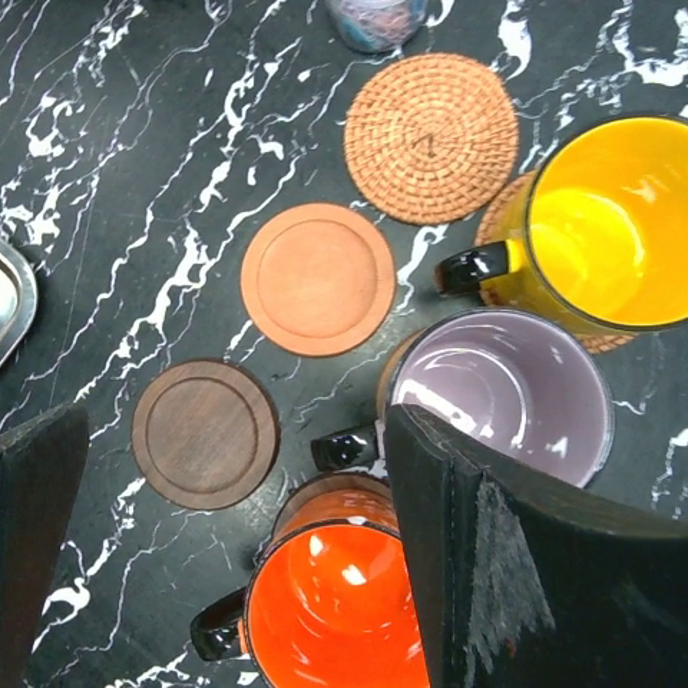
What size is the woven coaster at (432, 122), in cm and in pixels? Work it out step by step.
True span ≈ 9.6 cm
Edges: (344, 138), (516, 138)
Span in the image = 516 − 344 = 172 px
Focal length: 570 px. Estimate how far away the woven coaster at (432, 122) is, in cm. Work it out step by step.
Distance = focal length × true span / span in the image = 570 × 9.6 / 172 = 31.8 cm
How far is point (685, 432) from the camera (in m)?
0.300
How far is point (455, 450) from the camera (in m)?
0.105
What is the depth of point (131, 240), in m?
0.353
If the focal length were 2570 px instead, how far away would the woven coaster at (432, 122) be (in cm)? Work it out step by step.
Distance = focal length × true span / span in the image = 2570 × 9.6 / 172 = 143.4 cm
